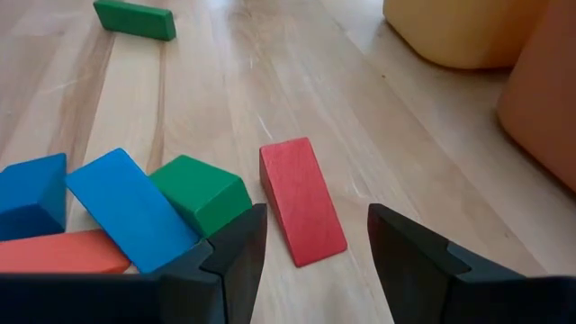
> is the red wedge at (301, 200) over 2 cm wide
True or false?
true
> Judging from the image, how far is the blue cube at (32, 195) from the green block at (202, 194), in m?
~0.078 m
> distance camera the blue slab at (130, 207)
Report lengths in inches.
~5.5 in
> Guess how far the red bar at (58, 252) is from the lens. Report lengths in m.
~0.121 m
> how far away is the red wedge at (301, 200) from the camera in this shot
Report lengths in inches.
~6.0 in
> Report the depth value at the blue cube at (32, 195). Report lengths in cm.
~13.5 cm
